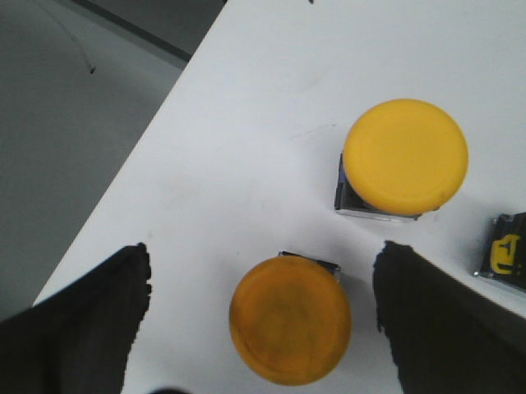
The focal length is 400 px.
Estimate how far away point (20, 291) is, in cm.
99.4
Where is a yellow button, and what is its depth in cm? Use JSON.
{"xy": [406, 148], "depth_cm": 13.0}
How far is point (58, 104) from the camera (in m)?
1.103
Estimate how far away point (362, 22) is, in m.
0.222
